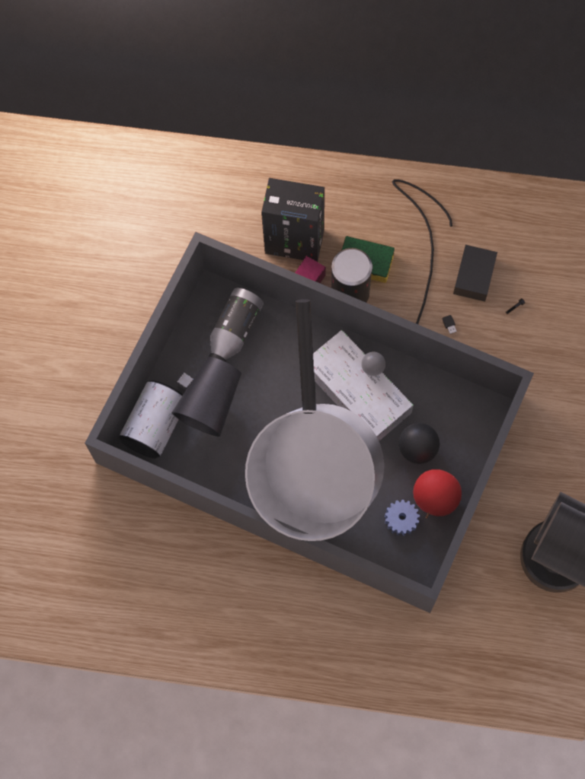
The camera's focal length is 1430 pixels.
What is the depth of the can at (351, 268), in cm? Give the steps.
Physical span ≈ 7.8 cm
Opposite edges: (349, 295), (353, 248)
Apparent span = √((353 − 349)² + (295 − 248)²) = 47 px
Distance from the camera = focal length × physical span / apparent span = 1430 × 7.8 / 47 = 237.3 cm
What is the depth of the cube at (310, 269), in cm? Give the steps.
Physical span ≈ 4.4 cm
Opposite edges: (301, 264), (323, 277)
Apparent span = √((323 − 301)² + (277 − 264)²) = 26 px
Distance from the camera = focal length × physical span / apparent span = 1430 × 4.4 / 26 = 242.0 cm
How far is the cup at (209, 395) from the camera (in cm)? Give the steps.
Physical span ≈ 7.3 cm
Opposite edges: (189, 385), (230, 405)
Apparent span = √((230 − 189)² + (405 − 385)²) = 46 px
Distance from the camera = focal length × physical span / apparent span = 1430 × 7.3 / 46 = 226.9 cm
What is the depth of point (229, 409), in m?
2.38
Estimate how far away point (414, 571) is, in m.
2.29
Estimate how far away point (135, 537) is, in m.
2.32
